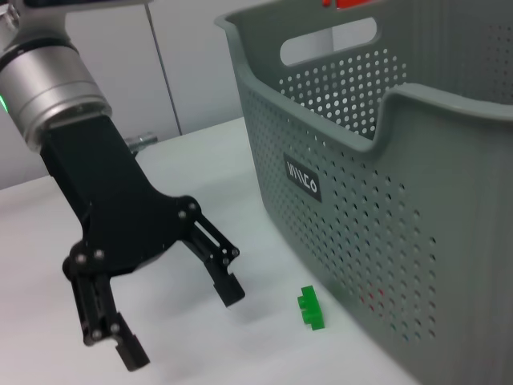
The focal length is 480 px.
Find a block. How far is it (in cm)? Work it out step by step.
Position in the image: (311, 308)
Edge pixels: (304, 287), (316, 330)
Size in pixels = sqrt((316 - 304)^2 + (330 - 287)^2) = 45 px
Real size: about 3.3 cm
Distance from the camera = focal length * real size / size in pixels = 480 * 3.3 / 45 = 35.2 cm
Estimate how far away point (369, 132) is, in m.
0.549
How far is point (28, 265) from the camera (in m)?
0.492
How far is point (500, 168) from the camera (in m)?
0.176
